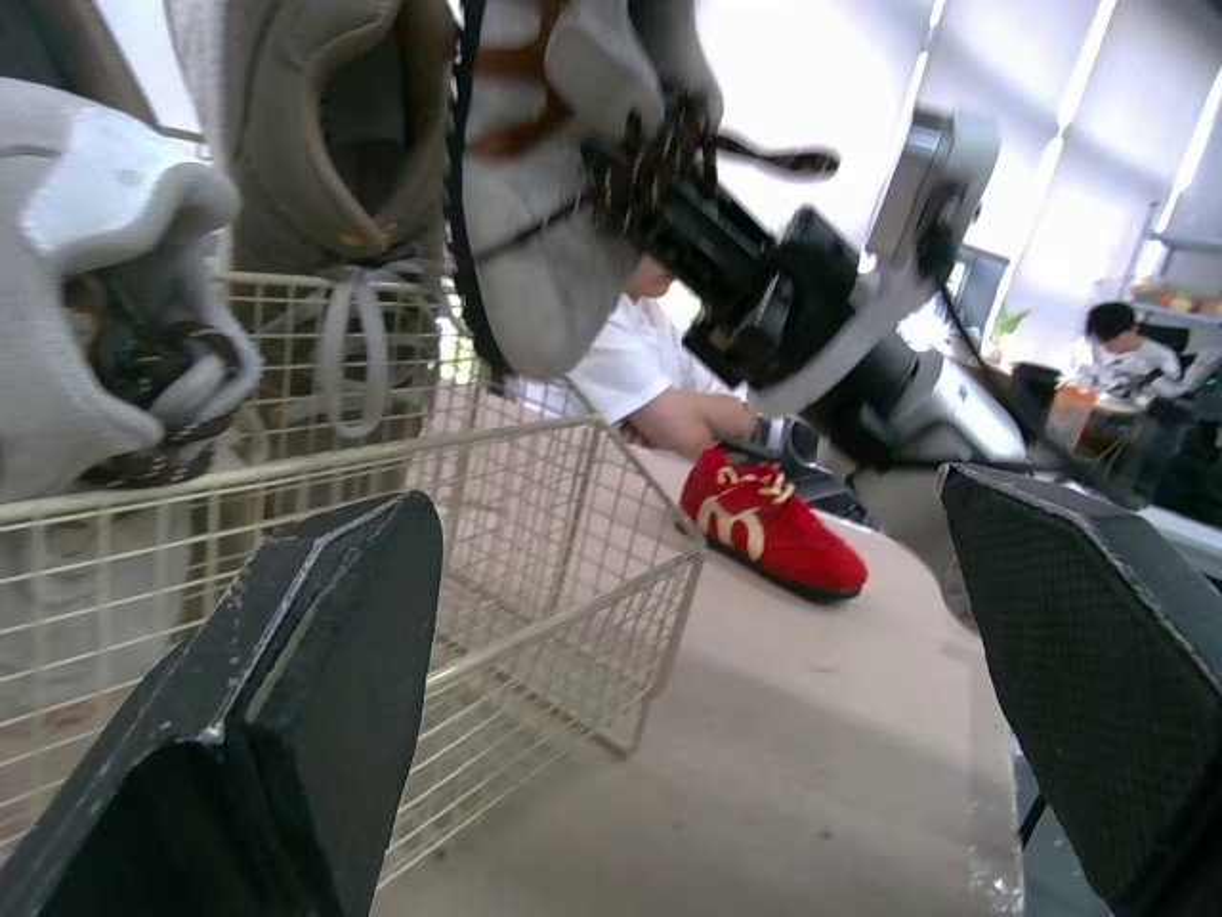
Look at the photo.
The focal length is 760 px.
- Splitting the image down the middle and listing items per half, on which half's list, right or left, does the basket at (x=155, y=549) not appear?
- Right.
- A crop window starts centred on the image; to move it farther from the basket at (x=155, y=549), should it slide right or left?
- Right.
